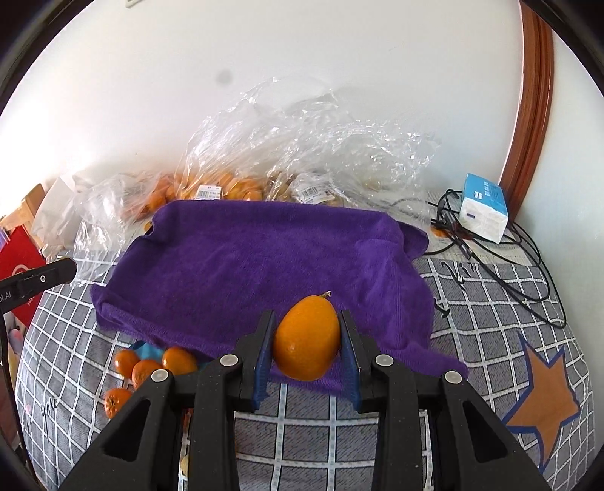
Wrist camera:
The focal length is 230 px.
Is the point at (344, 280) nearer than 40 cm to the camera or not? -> yep
